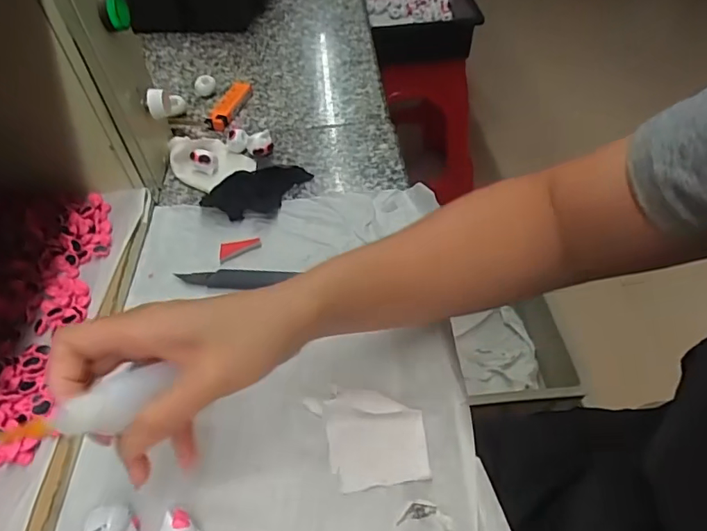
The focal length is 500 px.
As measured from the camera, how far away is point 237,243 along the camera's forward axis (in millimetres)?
415

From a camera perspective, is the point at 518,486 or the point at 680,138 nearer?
the point at 680,138

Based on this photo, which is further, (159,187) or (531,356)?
(531,356)

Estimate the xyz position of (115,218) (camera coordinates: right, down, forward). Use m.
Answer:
(-0.197, -0.039, 0.418)

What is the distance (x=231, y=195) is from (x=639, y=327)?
781mm

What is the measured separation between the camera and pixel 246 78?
0.617 metres

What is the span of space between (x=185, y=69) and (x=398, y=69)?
25.37 inches

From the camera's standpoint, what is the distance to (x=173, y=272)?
0.394 metres

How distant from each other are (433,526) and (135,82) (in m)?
0.414

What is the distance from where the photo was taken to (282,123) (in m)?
0.548

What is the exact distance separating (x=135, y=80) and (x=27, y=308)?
21.1 centimetres

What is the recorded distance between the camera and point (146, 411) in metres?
0.224

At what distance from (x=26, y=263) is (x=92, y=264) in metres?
0.045

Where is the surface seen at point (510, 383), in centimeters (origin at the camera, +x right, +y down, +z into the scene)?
(35.4, 26.5, 113.6)

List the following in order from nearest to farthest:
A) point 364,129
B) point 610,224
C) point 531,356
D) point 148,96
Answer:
point 610,224, point 148,96, point 364,129, point 531,356

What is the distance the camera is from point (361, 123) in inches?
21.12

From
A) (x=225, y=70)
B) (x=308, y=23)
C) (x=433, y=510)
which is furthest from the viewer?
(x=308, y=23)

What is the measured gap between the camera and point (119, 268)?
1.259 ft

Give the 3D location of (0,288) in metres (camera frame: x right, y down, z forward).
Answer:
(-0.252, 0.016, 0.361)

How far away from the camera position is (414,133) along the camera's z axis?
1.671m

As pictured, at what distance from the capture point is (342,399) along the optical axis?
29.7cm

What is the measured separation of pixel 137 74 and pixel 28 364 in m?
0.258
